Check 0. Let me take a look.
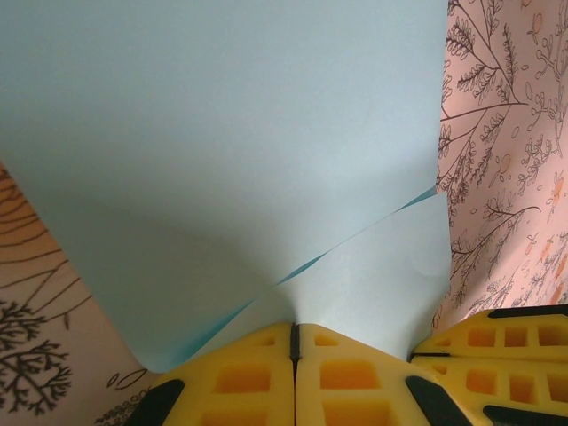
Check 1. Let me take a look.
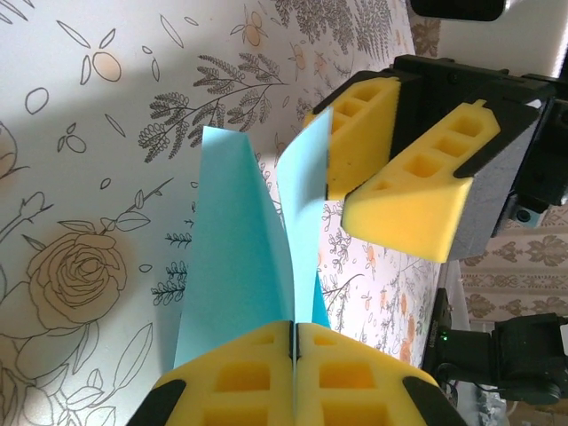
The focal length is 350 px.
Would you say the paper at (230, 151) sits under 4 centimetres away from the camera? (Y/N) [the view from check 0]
N

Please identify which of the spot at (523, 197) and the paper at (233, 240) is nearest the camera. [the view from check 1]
The closer one is the paper at (233, 240).

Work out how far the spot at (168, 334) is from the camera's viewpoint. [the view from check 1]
Around 11.9 centimetres.

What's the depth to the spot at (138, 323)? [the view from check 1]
Close to 11.0 centimetres.

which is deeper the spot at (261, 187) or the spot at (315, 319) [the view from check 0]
The spot at (315, 319) is more distant.

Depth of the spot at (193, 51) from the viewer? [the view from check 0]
Roughly 5.8 centimetres from the viewpoint.

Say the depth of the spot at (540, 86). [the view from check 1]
It's roughly 12.4 centimetres from the lens.

